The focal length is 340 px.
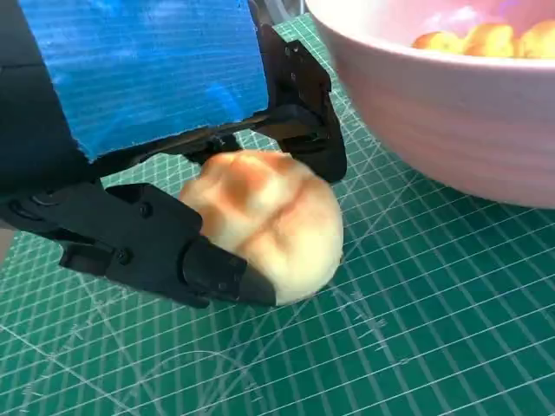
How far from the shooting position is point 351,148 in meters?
0.214

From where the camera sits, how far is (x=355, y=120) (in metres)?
0.230

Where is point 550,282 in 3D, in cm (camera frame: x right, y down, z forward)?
(10.9, 2.9, 13.3)

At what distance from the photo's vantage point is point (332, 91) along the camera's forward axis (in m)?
0.260

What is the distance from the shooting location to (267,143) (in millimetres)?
239

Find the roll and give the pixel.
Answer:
[273,221]

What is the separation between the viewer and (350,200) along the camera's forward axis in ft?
0.616

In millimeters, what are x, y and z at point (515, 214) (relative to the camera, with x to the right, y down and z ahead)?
(110, 2, 155)

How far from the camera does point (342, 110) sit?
0.792 feet

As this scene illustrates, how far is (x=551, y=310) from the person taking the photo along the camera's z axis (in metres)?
0.127

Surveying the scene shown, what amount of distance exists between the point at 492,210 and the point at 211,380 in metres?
0.151

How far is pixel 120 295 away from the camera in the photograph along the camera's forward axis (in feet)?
0.623
